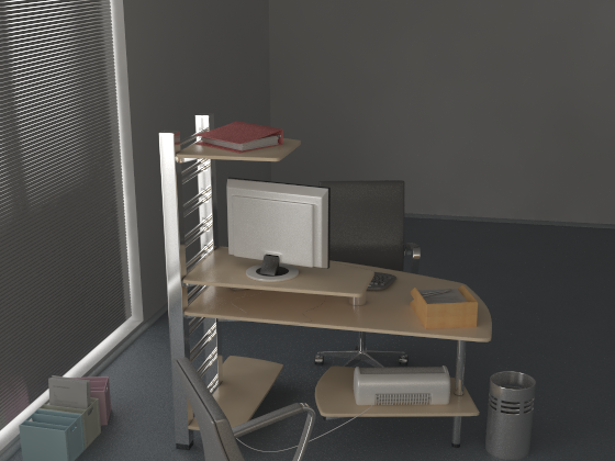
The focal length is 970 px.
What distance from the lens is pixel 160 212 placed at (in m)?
6.45

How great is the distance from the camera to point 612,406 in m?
5.20

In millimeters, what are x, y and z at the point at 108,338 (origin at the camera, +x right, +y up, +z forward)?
(-1239, -670, 5957)

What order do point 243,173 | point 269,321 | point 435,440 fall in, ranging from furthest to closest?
point 243,173 > point 435,440 > point 269,321

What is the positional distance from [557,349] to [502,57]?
3209mm

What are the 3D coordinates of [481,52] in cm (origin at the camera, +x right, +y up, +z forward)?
(143, 147, 835)

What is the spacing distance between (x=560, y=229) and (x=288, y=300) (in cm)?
440

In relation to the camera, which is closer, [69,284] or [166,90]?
[69,284]

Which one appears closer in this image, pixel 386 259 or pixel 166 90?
pixel 386 259

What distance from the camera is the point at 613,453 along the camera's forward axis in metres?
4.71

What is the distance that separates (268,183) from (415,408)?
49.1 inches

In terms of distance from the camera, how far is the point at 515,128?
8.45 meters

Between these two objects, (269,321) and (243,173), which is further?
(243,173)

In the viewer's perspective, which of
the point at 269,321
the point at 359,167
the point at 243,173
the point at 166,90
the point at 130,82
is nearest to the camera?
the point at 269,321

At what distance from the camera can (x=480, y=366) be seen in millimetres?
5695

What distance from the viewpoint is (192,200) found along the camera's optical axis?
182 inches

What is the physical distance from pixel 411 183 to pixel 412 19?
141cm

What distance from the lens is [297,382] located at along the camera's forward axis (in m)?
5.47

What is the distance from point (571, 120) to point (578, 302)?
216 centimetres

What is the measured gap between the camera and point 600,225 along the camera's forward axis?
8.48 m

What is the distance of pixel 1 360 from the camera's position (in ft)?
15.4

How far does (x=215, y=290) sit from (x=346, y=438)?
99cm

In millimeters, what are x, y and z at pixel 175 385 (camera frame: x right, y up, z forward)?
(-636, -746, 4616)
